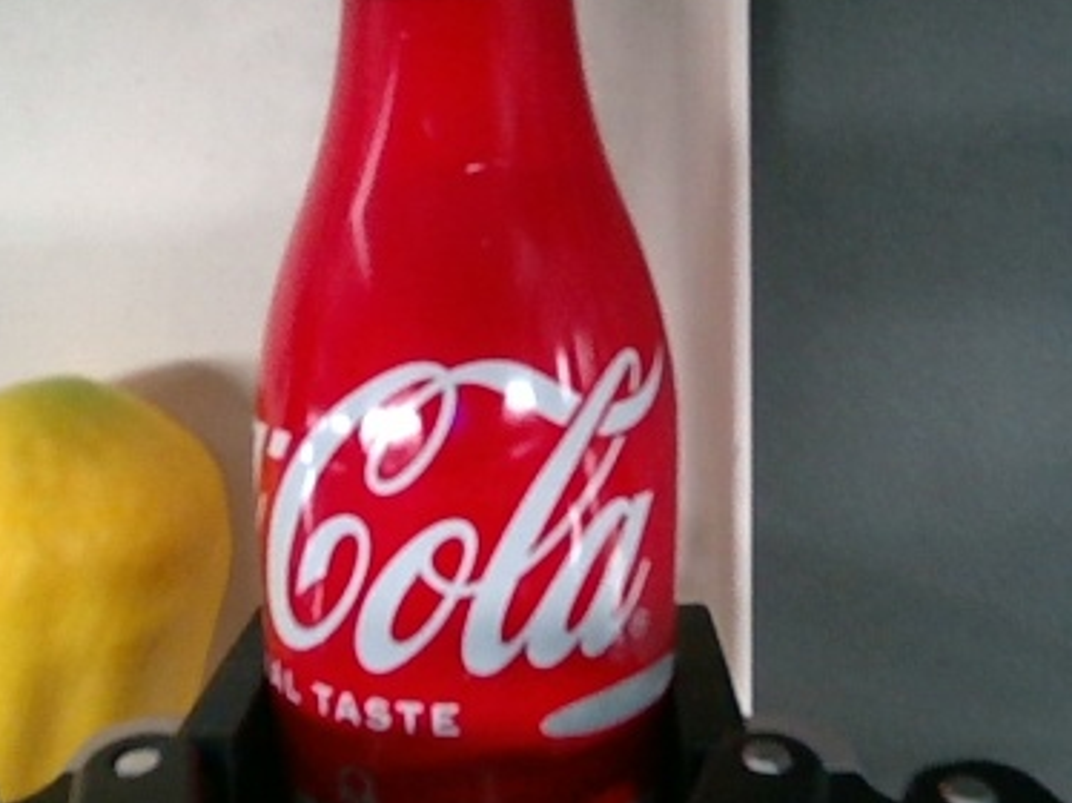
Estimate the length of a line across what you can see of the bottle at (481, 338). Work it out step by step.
Actual size ≈ 4.4 cm
Edge pixels: (268, 338), (663, 338)
Apparent size = 663 - 268 = 395 px
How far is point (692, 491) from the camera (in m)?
0.194
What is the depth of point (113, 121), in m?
0.189
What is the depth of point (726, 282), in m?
0.186
